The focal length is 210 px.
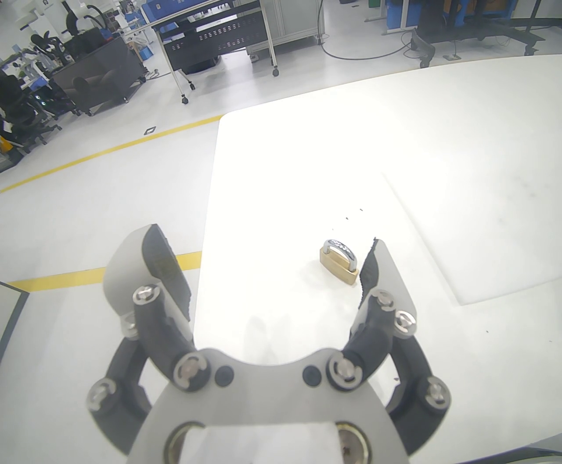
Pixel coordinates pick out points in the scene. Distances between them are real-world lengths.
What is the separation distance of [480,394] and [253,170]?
37.8 cm

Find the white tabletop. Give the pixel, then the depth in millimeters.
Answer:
(439, 131), 321 millimeters

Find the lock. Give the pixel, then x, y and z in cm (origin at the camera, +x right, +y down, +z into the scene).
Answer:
(340, 261), at (6.9, 3.0, 21.4)

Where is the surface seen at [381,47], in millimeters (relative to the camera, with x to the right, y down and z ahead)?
(1133, -1917, 2050)

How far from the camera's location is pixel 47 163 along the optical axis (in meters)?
2.260

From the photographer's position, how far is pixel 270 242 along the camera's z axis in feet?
0.911

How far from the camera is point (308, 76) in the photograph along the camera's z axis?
197.5 cm

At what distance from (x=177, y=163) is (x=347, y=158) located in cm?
162.2

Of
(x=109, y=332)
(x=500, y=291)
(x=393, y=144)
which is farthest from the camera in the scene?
(x=109, y=332)

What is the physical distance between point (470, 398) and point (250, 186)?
0.346m

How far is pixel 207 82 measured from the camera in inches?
95.13

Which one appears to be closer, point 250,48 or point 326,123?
point 326,123

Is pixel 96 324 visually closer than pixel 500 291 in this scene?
No

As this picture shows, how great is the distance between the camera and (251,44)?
198.7 cm

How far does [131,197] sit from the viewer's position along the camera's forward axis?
5.030 feet

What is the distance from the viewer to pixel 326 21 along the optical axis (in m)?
2.884

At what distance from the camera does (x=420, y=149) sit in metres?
0.308

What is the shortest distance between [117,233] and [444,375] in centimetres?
168.4

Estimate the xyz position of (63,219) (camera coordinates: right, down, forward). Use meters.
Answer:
(-1.672, -0.102, 1.587)

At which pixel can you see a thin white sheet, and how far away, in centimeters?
(482, 220), 23.2 centimeters
